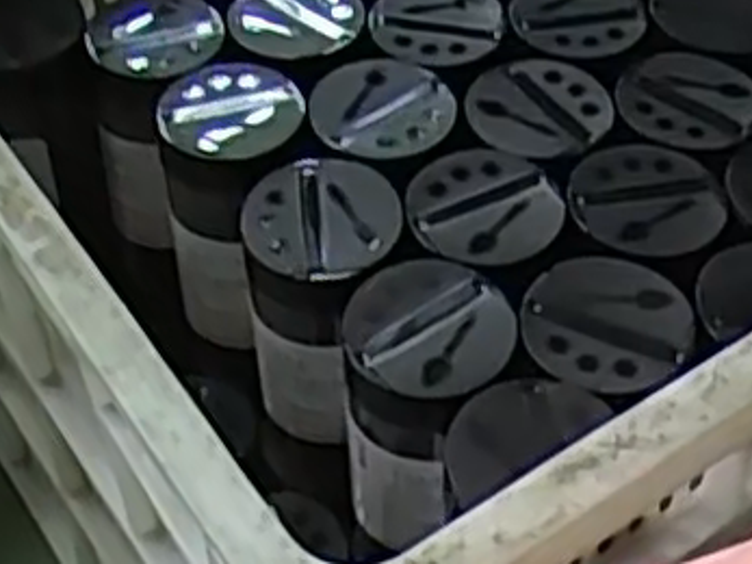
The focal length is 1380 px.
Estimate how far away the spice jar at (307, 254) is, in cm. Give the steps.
Edges: (319, 157), (319, 349)
True size ≈ 8.2 cm
Size in the image = 349 − 157 = 192 px
Depth = focal length × true size ÷ size in the image = 1380 × 8.2 ÷ 192 = 58.9 cm
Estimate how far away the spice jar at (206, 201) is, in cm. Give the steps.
Edges: (258, 64), (197, 334)
True size ≈ 12.6 cm
Size in the image = √((258 − 197)² + (334 − 64)²) = 277 px
Depth = focal length × true size ÷ size in the image = 1380 × 12.6 ÷ 277 = 62.8 cm
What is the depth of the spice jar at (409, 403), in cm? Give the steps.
Edges: (473, 268), (367, 534)
True size ≈ 11.2 cm
Size in the image = √((473 − 367)² + (534 − 268)²) = 286 px
Depth = focal length × true size ÷ size in the image = 1380 × 11.2 ÷ 286 = 54.0 cm
